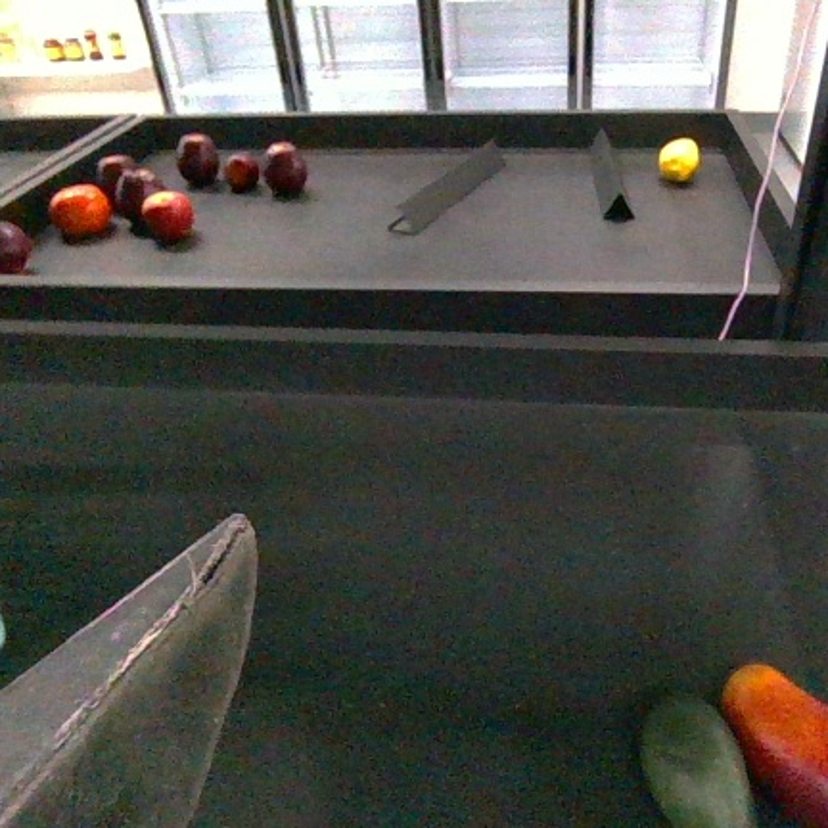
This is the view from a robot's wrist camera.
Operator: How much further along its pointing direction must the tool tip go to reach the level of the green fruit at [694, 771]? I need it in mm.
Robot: about 186 mm
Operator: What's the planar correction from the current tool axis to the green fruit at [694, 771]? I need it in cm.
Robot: right: 9.9 cm / down: 34.0 cm
